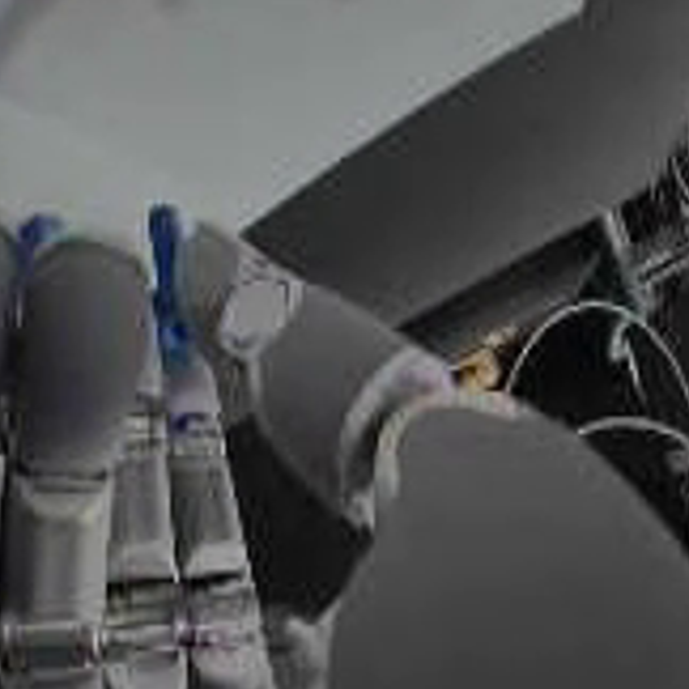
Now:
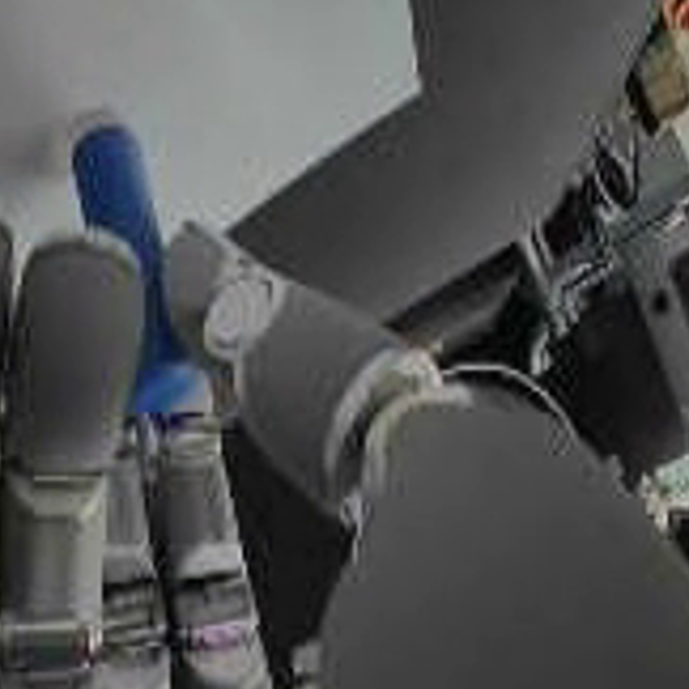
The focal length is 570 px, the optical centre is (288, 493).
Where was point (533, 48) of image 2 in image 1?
[663, 0]
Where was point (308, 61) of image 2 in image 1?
out of view
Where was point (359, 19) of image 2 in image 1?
out of view
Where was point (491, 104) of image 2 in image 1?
[621, 49]
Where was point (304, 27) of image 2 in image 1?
out of view
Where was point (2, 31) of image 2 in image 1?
out of view
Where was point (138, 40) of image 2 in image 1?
out of view
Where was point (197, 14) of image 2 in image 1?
out of view
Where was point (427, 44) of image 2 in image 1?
out of view
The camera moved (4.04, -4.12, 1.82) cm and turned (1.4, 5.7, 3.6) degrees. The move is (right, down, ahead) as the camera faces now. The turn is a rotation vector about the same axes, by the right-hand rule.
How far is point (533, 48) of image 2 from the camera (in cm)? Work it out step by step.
In image 1: (663, 0)
Lens distortion: too large to triangulate
Estimated depth ≈ 18.8 cm
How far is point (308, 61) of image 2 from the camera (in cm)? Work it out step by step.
In image 1: out of view, so can't triangulate
Estimated depth ≈ 13.5 cm
